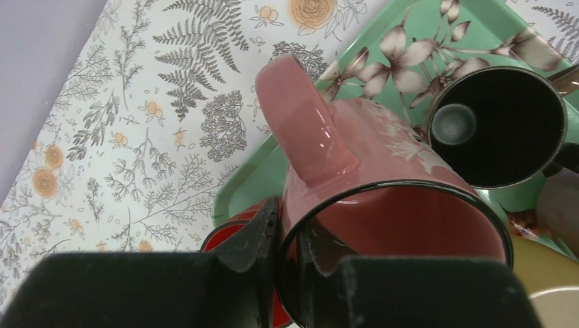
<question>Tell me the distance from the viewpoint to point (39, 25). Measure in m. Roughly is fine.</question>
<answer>0.28 metres.</answer>
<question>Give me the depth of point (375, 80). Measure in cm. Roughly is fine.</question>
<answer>25 centimetres.</answer>
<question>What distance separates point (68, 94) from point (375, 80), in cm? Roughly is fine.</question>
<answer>34 centimetres.</answer>
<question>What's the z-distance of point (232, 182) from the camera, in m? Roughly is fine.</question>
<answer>0.29 metres.</answer>
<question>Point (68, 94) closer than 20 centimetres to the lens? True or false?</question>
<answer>False.</answer>
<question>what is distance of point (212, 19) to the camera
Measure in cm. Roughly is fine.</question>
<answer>28 centimetres.</answer>
